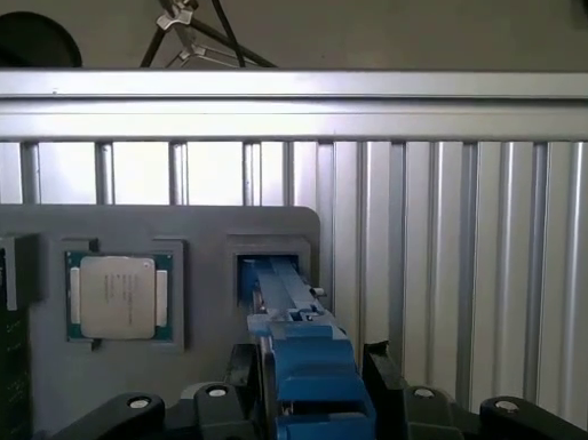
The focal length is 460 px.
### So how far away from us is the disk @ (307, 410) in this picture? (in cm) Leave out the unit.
10.6

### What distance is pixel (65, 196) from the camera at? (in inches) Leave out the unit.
9.4

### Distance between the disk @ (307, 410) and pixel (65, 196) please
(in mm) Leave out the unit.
192

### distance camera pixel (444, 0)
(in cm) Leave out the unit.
105.2

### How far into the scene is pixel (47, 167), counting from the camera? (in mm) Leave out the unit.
237

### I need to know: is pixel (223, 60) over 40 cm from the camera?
yep

